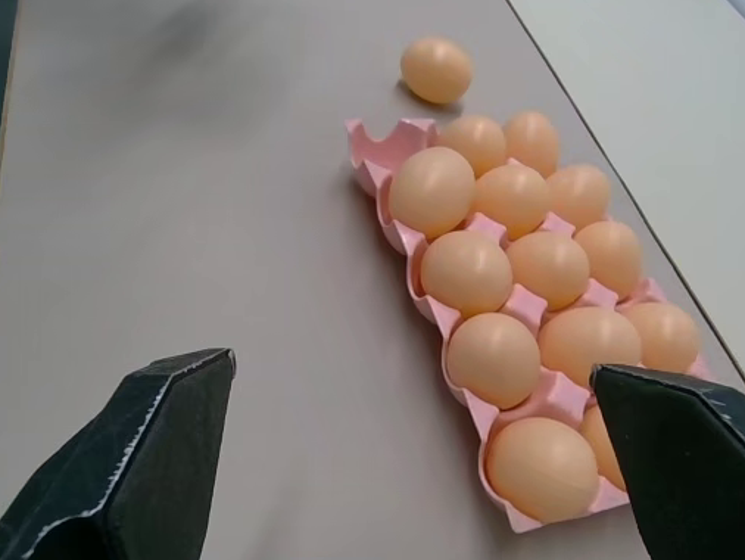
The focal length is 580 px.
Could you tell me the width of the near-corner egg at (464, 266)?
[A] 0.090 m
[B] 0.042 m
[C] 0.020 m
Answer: [B] 0.042 m
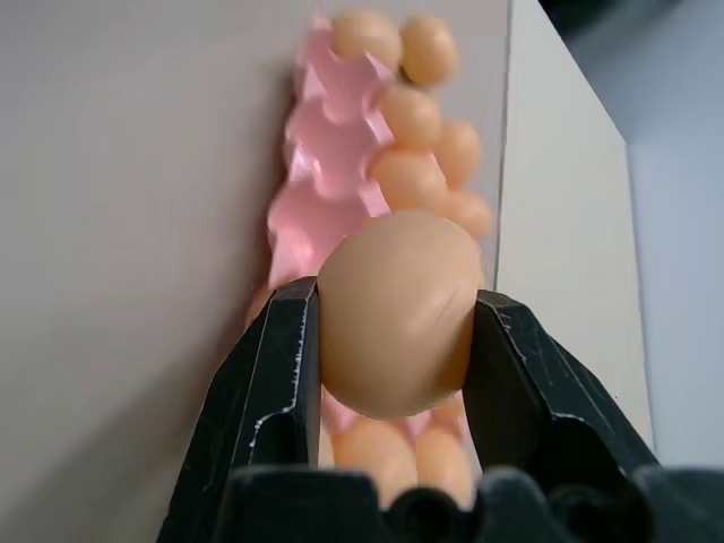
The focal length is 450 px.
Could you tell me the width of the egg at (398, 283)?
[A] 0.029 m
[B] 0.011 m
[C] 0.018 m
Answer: [A] 0.029 m
